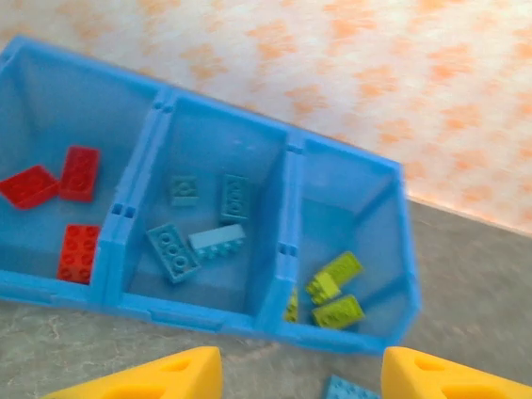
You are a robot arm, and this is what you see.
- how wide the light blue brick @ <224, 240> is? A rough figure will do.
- ~3 cm
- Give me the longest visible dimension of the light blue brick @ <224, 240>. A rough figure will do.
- ~6 cm
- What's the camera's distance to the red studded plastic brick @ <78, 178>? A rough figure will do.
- ~41 cm
